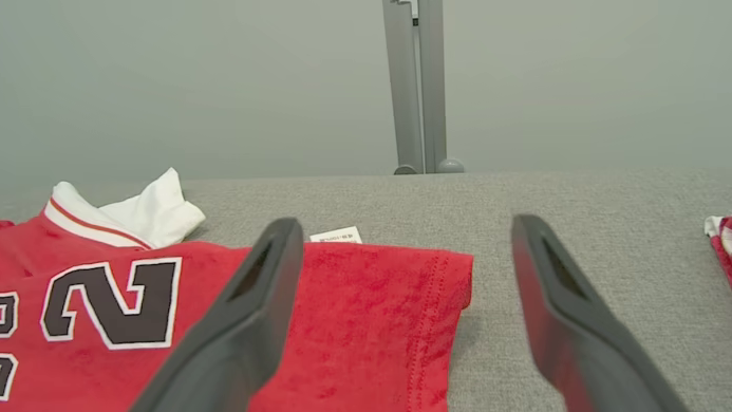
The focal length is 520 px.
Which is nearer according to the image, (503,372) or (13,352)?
(503,372)

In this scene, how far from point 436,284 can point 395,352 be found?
3.7 cm

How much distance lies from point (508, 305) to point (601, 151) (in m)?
0.516

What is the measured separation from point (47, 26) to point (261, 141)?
0.348 metres

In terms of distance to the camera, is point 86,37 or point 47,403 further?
point 86,37

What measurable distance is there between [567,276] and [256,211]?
0.351m

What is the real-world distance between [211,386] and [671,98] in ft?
2.454

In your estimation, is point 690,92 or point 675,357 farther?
point 690,92

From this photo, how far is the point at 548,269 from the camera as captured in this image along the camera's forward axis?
0.091 meters

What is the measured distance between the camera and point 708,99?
0.656 meters

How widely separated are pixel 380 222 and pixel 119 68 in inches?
22.85

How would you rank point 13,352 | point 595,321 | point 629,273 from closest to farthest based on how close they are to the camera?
point 595,321
point 13,352
point 629,273

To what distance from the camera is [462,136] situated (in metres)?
0.745

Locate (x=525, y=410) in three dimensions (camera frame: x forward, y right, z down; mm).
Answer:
(231, 71, 91)

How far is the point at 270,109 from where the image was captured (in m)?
0.763

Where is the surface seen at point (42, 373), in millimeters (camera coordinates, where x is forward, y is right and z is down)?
(261, -159, 82)

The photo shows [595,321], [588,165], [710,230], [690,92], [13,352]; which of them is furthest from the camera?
[588,165]

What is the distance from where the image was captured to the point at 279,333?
0.089 meters

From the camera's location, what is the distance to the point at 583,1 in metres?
0.627

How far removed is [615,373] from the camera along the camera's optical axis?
0.072 meters

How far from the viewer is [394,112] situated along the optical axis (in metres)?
0.735

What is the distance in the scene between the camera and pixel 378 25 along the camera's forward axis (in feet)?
2.227

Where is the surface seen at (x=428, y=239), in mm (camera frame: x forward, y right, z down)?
(355, 43, 23)
